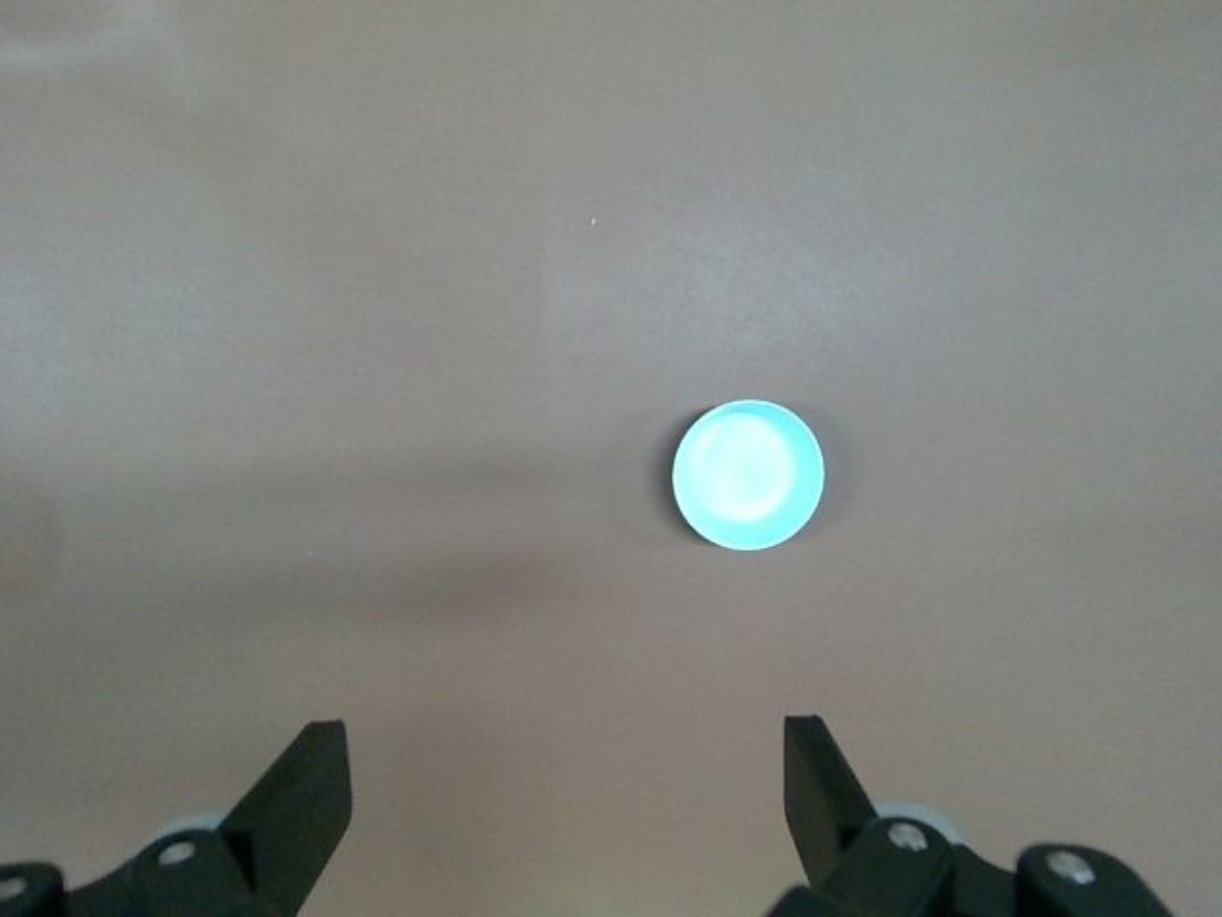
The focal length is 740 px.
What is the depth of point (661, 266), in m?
0.61
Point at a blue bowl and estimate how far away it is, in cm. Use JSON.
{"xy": [749, 476], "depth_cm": 62.5}
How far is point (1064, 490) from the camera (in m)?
0.63
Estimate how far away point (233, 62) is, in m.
0.59
